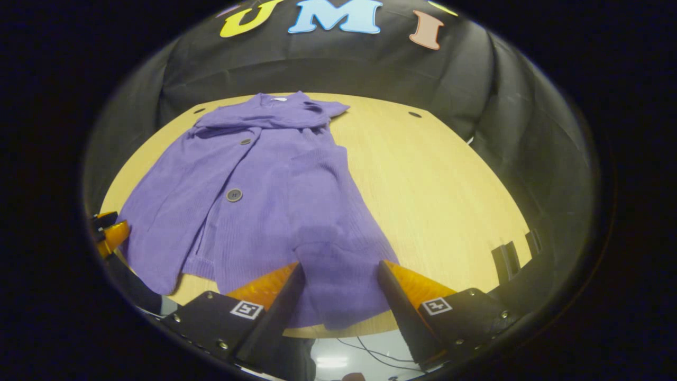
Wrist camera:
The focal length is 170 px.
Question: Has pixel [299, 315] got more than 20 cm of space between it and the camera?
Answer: No

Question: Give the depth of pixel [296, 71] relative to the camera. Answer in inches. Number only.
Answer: 19.2

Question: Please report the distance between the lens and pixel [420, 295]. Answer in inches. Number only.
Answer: 3.1

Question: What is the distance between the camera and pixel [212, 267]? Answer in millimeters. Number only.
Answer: 119

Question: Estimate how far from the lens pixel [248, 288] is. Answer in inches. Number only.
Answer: 3.4

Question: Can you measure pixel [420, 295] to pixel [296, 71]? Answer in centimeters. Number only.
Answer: 78.5

